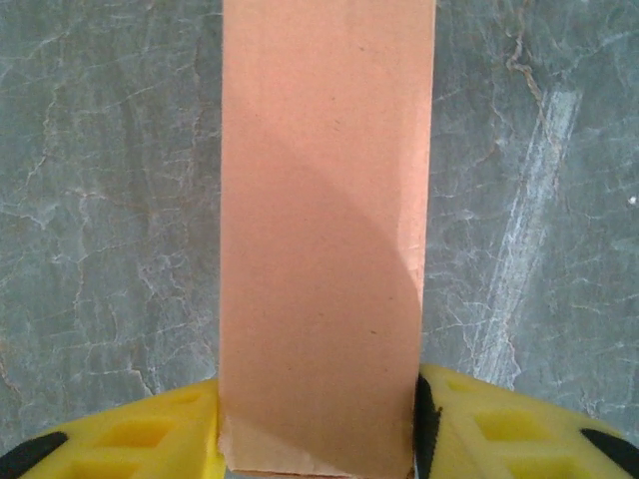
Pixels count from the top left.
**Question:** Tell me the distance between the camera and pixel <535, 405>. I need it in metres.
**Answer:** 0.070 metres.

**Question:** Estimate how far from the lens pixel <484, 431> is. I need it in metres.
**Answer:** 0.068 metres.

**Question:** Which one is more distant from the lens: pixel <152, 71> or pixel <601, 424>?
**Answer:** Pixel <152, 71>.

**Question:** Estimate the distance that separates pixel <535, 405> and pixel <569, 194>. I need it in metres.
**Answer:** 0.137 metres.

**Question:** What is the depth value of pixel <524, 336> in metres?
**Answer:** 0.180 metres.

**Question:** How far is pixel <152, 71> to pixel <601, 424> in metres?
**Answer:** 0.199 metres.

**Question:** Depth to pixel <569, 194>, please. I need it in metres.
**Answer:** 0.174 metres.

